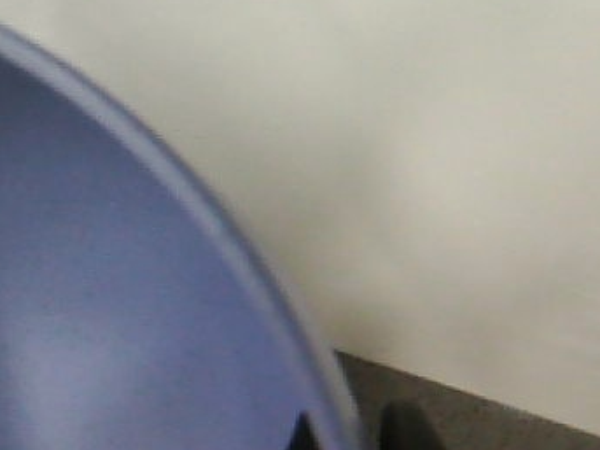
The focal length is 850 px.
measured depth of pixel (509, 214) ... 323 mm.
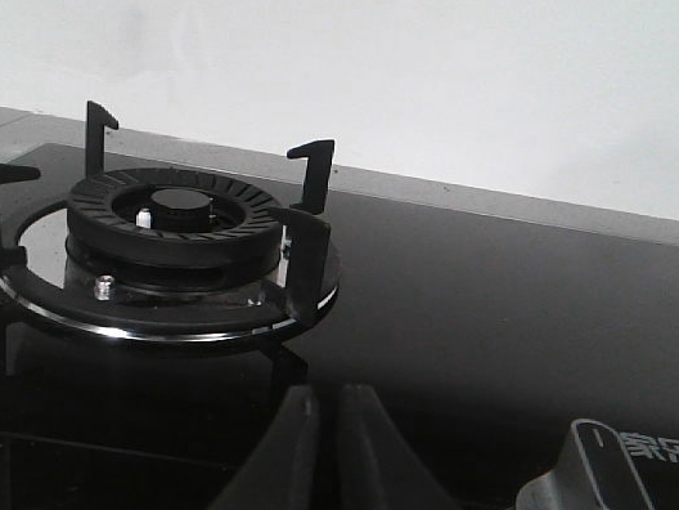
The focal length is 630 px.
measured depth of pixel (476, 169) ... 591 mm.
